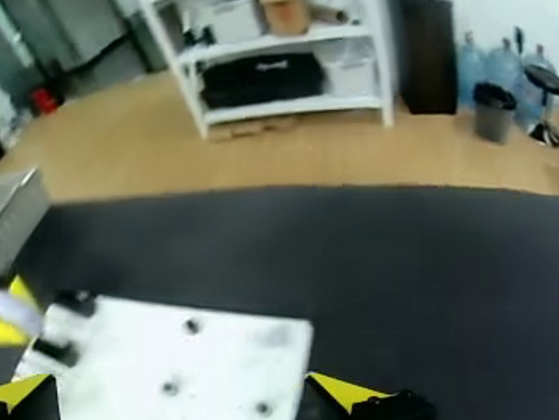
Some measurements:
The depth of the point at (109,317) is 30.0 centimeters.
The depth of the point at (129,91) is 328.2 centimeters.
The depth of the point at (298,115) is 209.2 centimeters.
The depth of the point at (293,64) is 186.5 centimeters.
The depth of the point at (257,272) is 32.4 centimeters.
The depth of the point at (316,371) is 24.1 centimeters.
